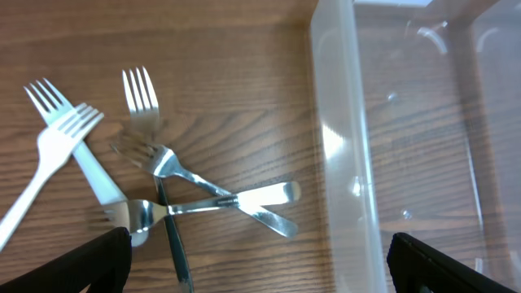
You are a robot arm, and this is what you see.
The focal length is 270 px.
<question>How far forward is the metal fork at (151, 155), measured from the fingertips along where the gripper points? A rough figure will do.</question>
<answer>approximately 13cm</answer>
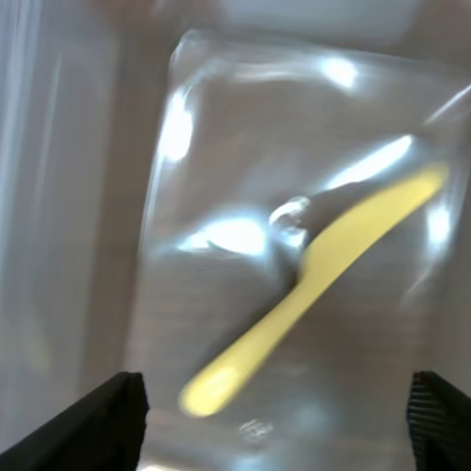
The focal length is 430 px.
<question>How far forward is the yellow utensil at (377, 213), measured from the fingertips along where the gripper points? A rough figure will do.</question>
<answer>approximately 13cm</answer>
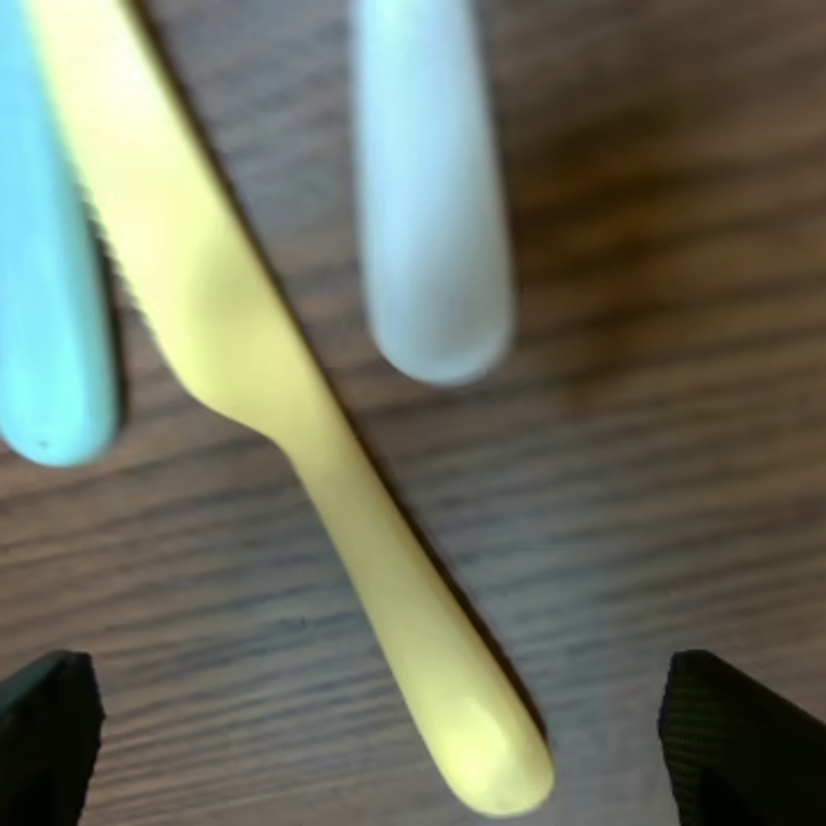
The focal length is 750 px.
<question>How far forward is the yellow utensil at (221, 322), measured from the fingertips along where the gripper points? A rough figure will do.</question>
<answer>approximately 5cm</answer>
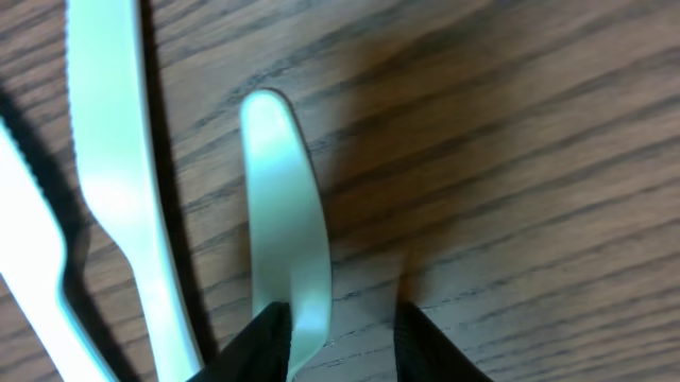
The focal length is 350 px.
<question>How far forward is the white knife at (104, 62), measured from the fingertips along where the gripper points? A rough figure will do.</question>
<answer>approximately 1cm</answer>
